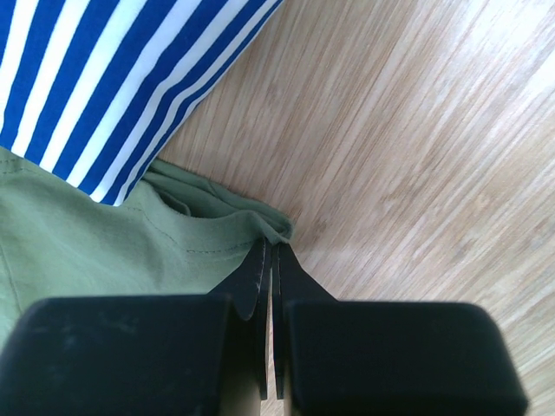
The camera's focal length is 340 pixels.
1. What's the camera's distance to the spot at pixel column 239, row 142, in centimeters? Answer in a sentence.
The distance between the camera and the spot at pixel column 239, row 142 comes out to 13.6 cm.
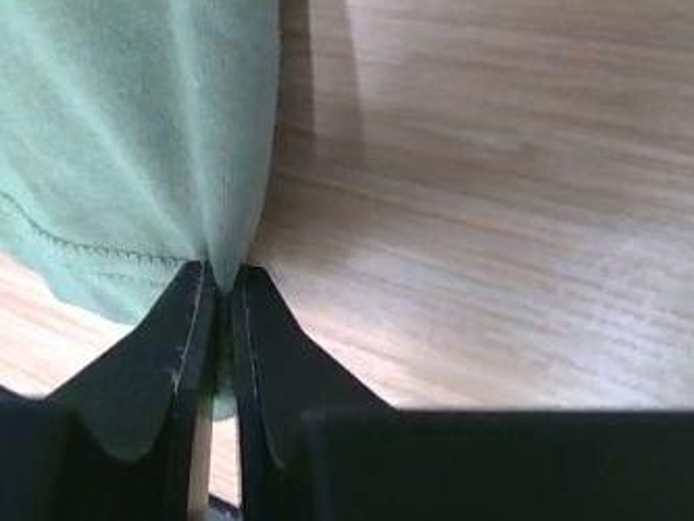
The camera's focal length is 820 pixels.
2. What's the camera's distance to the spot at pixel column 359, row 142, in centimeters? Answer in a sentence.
The distance between the camera and the spot at pixel column 359, row 142 comes out to 13.1 cm.
